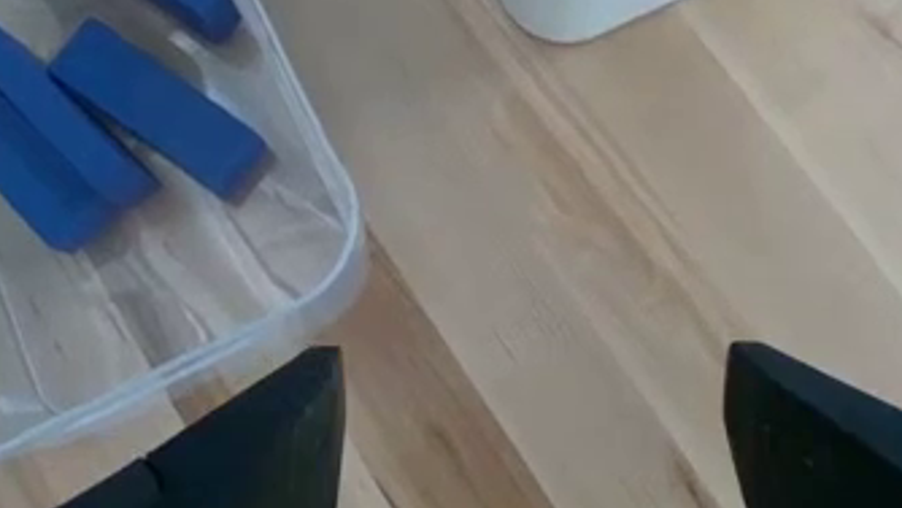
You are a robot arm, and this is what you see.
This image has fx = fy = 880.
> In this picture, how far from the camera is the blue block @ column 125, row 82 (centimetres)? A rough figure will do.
Approximately 30 centimetres
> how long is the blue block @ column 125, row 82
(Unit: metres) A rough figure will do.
Approximately 0.08 metres
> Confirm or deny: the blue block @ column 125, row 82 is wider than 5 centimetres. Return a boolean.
False
